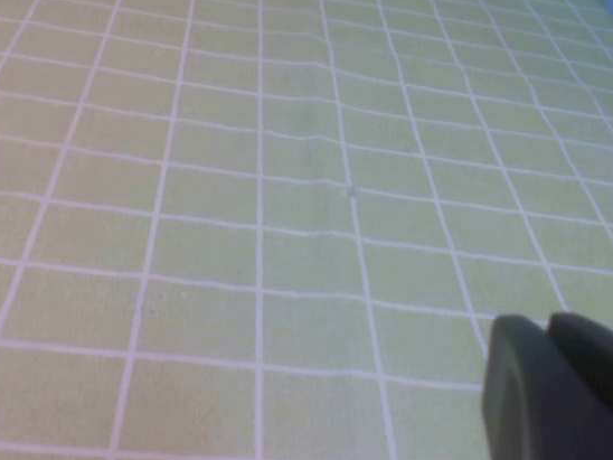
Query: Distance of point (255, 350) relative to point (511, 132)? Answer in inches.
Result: about 10.8 in
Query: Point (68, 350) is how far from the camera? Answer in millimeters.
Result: about 285 mm
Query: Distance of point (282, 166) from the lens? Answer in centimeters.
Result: about 40.1 cm
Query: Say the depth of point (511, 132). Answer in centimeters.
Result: about 48.5 cm
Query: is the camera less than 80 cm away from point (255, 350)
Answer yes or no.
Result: yes
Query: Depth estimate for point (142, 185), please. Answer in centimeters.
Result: about 36.1 cm
